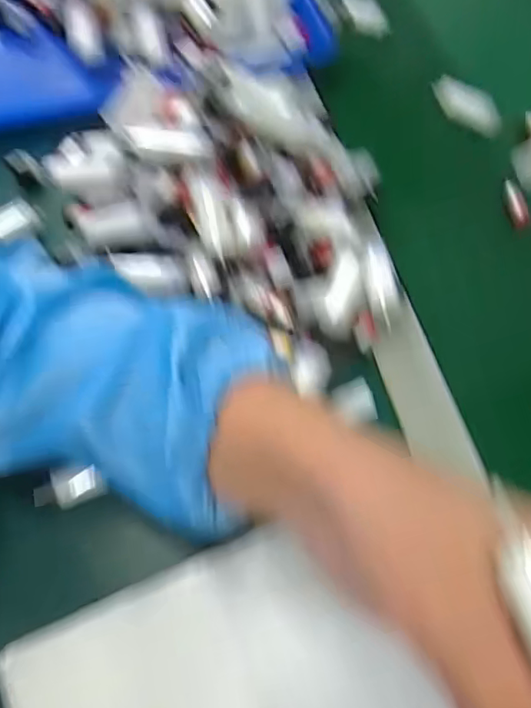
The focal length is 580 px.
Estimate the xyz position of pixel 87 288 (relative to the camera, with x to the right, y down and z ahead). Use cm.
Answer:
(-9.1, -3.4, 29.8)

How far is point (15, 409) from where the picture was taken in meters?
0.282

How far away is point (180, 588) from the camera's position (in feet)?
1.094

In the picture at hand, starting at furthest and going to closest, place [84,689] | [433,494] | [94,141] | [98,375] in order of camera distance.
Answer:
[94,141]
[84,689]
[98,375]
[433,494]

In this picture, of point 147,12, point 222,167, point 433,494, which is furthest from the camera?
point 147,12

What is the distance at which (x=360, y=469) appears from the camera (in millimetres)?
214

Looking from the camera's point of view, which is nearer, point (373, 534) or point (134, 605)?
point (373, 534)

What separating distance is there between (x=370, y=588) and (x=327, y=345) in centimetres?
20.1

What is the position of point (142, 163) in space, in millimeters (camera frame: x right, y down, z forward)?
(-84, -130, 397)

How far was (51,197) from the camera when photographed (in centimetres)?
43.4

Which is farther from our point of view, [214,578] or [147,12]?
[147,12]

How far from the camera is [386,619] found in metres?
0.218

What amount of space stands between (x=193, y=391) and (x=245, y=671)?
180 millimetres

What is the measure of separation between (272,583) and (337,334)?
165 mm

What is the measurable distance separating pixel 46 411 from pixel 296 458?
131mm

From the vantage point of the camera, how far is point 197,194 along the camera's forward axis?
373 mm

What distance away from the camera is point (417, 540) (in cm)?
20.7

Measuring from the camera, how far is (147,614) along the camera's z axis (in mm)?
330

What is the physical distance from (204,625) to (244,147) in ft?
0.967

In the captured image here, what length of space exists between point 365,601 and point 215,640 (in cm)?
13.9

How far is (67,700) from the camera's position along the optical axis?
1.036 feet

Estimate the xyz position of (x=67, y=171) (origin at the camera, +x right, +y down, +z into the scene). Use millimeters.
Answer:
(-146, -134, 427)

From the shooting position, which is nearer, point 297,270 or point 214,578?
point 214,578
